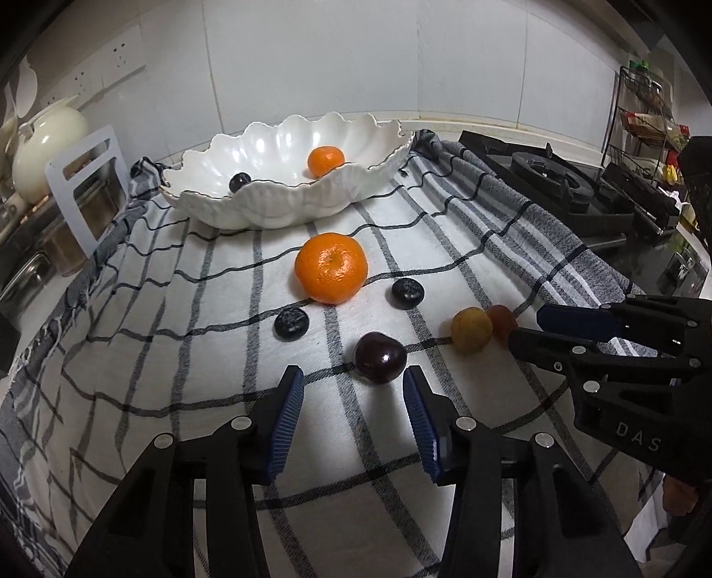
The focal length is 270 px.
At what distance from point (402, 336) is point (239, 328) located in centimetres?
10.6

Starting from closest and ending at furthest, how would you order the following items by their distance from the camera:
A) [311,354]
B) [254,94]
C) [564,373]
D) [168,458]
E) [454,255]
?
[168,458]
[564,373]
[311,354]
[454,255]
[254,94]

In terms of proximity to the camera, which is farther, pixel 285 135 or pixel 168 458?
pixel 285 135

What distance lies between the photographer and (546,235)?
0.610ft

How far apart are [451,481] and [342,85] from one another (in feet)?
1.589

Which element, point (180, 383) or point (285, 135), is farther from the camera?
point (285, 135)

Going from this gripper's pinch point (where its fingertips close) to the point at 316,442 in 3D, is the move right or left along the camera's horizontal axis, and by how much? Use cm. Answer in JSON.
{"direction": "left", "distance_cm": 1.8}

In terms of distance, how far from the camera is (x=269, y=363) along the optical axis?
15.4 centimetres

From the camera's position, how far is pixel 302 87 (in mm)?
325

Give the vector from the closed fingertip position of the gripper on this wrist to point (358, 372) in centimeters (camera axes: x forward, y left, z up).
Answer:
(0.8, -0.3, -0.2)

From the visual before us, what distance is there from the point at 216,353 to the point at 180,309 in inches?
2.36

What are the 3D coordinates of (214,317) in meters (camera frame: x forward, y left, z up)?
(0.179, 0.099, -0.011)

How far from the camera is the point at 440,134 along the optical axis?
416 millimetres

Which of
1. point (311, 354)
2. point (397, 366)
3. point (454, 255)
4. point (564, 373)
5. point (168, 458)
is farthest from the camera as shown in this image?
point (454, 255)

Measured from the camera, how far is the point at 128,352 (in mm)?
157

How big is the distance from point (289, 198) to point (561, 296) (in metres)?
0.221

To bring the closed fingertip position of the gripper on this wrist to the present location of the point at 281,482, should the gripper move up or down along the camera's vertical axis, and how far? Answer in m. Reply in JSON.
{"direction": "down", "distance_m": 0.053}

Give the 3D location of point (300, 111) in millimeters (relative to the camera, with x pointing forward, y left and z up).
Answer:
(356, 84, 305)

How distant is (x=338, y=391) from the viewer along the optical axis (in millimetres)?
142

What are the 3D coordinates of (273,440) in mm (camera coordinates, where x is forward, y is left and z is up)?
(72, 24, -41)

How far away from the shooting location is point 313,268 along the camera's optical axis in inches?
6.34

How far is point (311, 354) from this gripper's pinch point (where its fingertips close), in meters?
0.037

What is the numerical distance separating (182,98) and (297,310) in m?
0.412

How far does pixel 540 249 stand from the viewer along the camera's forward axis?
19.1cm

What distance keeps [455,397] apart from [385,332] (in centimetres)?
5.8

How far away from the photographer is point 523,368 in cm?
14.2

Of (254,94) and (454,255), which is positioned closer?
(454,255)
